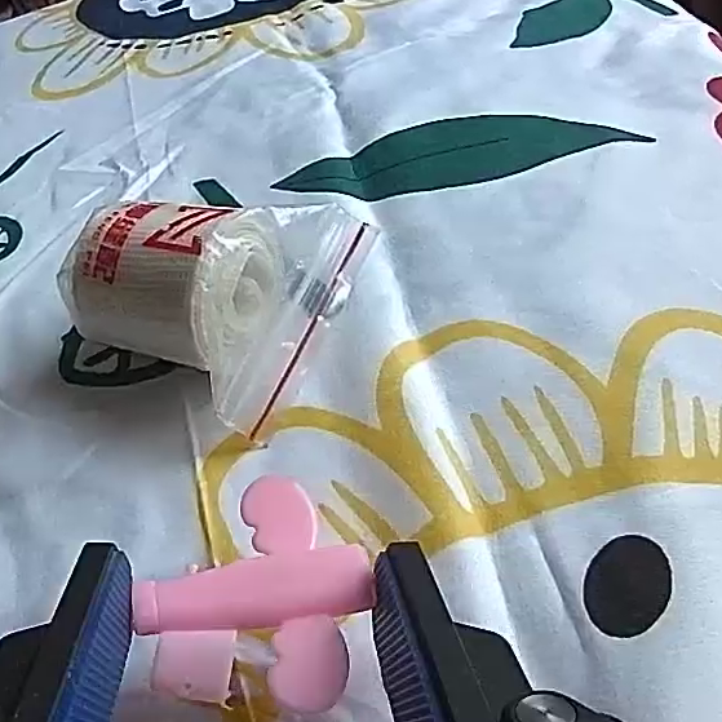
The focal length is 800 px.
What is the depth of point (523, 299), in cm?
18.1
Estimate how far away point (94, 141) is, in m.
0.29
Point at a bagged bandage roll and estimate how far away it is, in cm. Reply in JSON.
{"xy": [213, 289], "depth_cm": 16.8}
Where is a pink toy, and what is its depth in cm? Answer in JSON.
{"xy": [292, 587], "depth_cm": 12.2}
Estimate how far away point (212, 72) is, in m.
0.31
